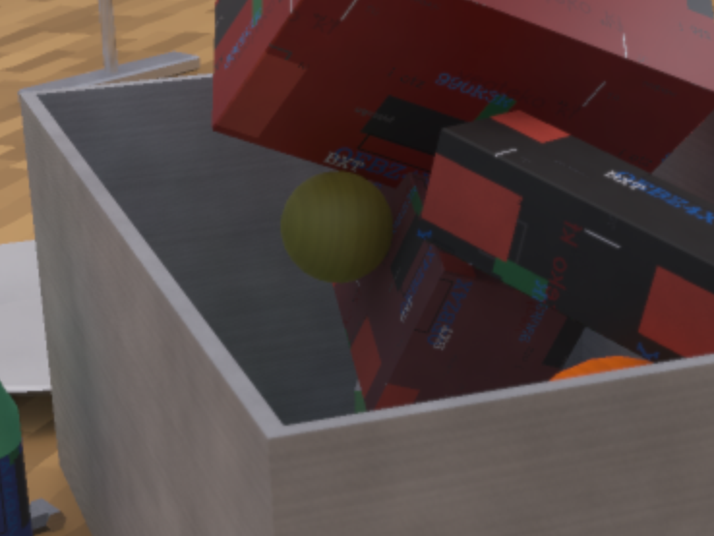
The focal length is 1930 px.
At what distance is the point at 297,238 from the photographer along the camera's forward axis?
72.8cm

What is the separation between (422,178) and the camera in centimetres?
74.5

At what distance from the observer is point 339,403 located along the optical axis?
90.3 centimetres

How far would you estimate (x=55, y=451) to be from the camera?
88.8 cm

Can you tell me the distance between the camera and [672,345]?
0.615m

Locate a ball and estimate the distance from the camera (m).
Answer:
[337,227], 0.721 m

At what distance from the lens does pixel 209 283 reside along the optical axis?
865mm

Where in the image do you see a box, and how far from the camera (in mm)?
(633,248), 617 mm
